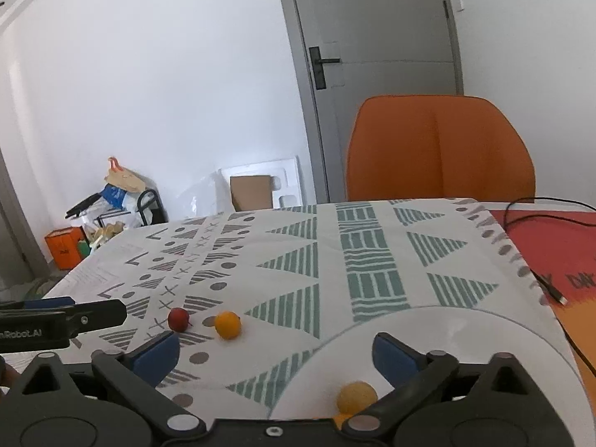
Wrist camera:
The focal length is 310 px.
[request] 6 cm of clearance, enough for the smaller orange fruit at 227,323?
[reply] yes
[request] what depth is the smaller orange fruit at 227,323 at
Measure in centimeters.
[reply] about 27.2 cm
[request] Depth reading at the white plate, in centimeters?
[reply] about 18.6 cm
